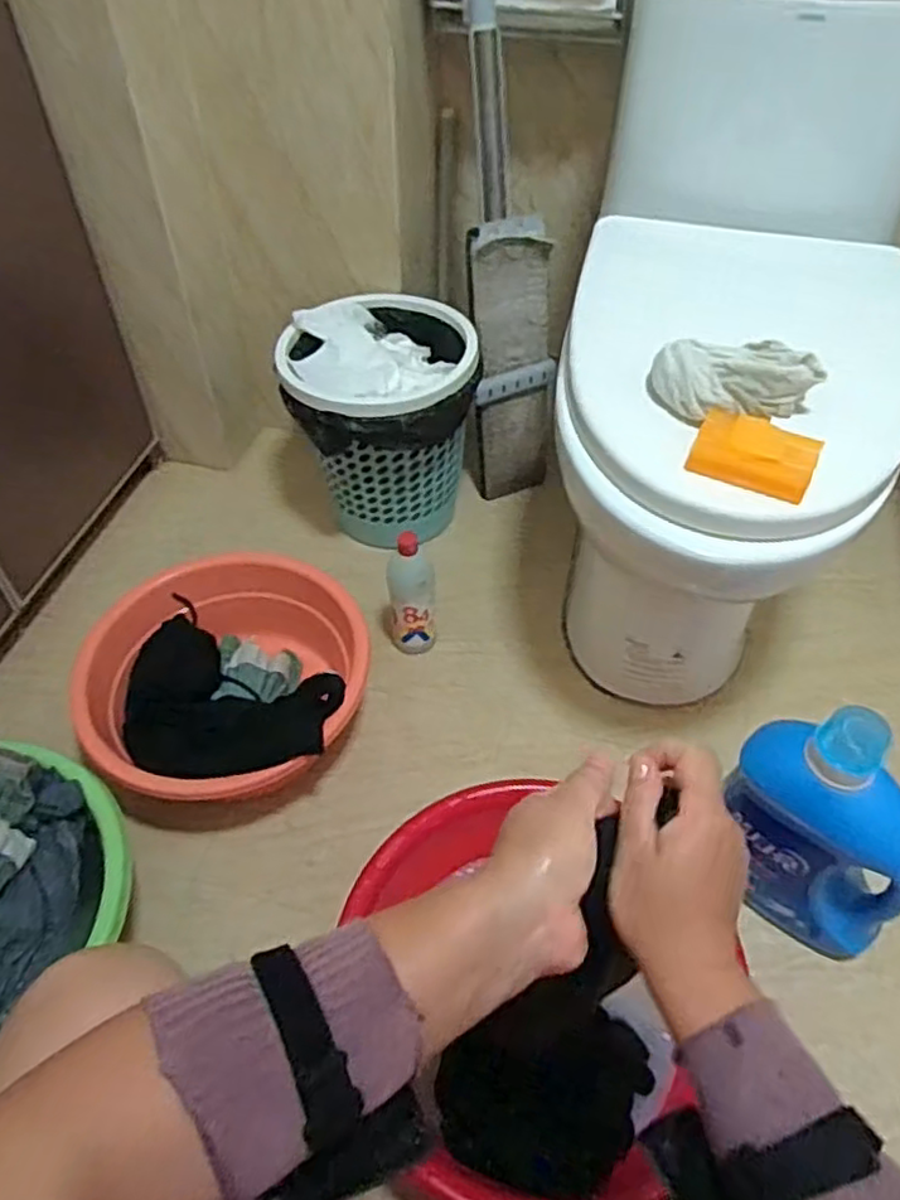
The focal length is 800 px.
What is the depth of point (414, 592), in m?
1.020
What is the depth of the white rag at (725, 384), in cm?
73.2
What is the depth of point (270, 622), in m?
0.947
